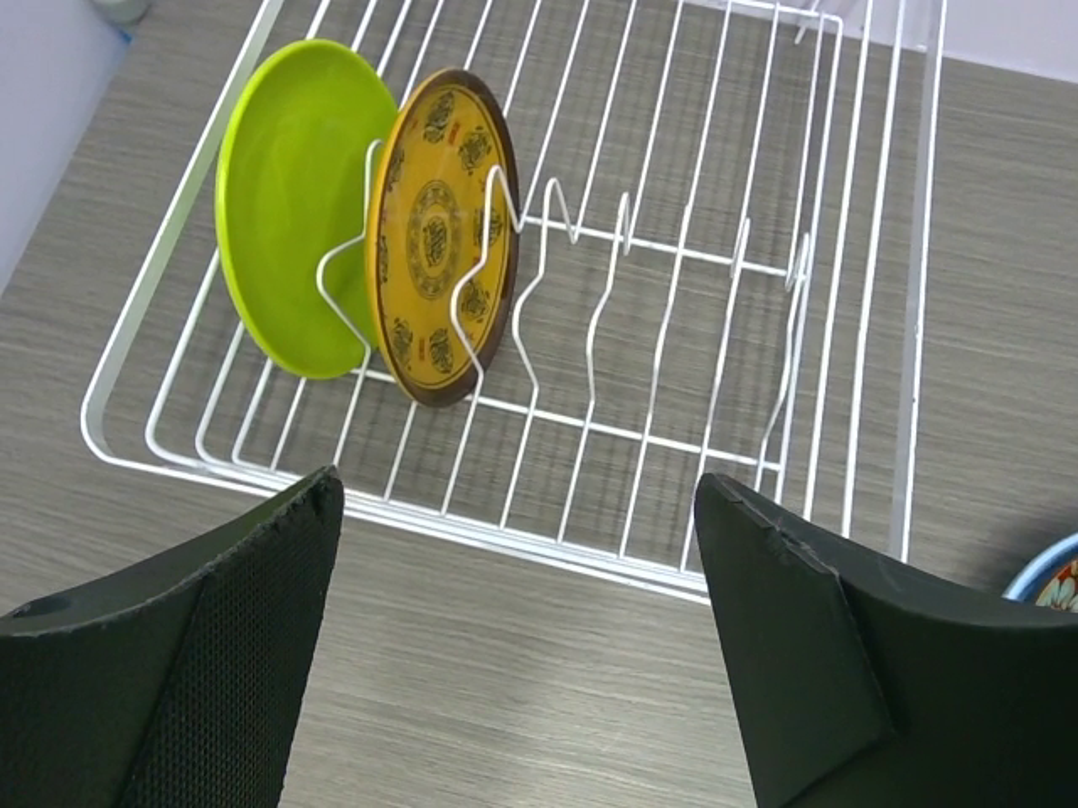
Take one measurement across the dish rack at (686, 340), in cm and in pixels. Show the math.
Actual size ≈ 43.5 cm
Opposite edges: (147, 255), (924, 307)
Apparent size = sqrt((924 - 147)^2 + (307 - 255)^2) = 779 px
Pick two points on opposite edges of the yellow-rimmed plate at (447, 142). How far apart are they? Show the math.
Actual size ≈ 14.5 cm
Opposite edges: (442, 71), (442, 404)
Apparent size = 404 - 71 = 333 px
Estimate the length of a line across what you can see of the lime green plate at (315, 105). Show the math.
Actual size ≈ 13.3 cm
Opposite edges: (276, 362), (320, 40)
Apparent size = sqrt((320 - 276)^2 + (362 - 40)^2) = 325 px
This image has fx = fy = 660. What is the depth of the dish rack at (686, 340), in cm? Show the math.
Distance from the camera = focal length * actual size / apparent size = 660 * 43.5 / 779 = 36.9 cm
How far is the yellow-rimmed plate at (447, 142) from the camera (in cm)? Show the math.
Distance from the camera = focal length * actual size / apparent size = 660 * 14.5 / 333 = 28.7 cm
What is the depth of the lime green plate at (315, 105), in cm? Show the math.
Distance from the camera = focal length * actual size / apparent size = 660 * 13.3 / 325 = 27.0 cm
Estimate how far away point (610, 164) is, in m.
0.407
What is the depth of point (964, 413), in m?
0.369
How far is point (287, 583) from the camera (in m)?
0.115
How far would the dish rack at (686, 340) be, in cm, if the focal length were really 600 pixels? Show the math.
Distance from the camera = focal length * actual size / apparent size = 600 * 43.5 / 779 = 33.5 cm
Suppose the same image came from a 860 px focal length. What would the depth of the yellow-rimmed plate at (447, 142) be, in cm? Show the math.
Distance from the camera = focal length * actual size / apparent size = 860 * 14.5 / 333 = 37.4 cm
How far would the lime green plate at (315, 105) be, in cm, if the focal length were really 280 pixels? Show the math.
Distance from the camera = focal length * actual size / apparent size = 280 * 13.3 / 325 = 11.5 cm
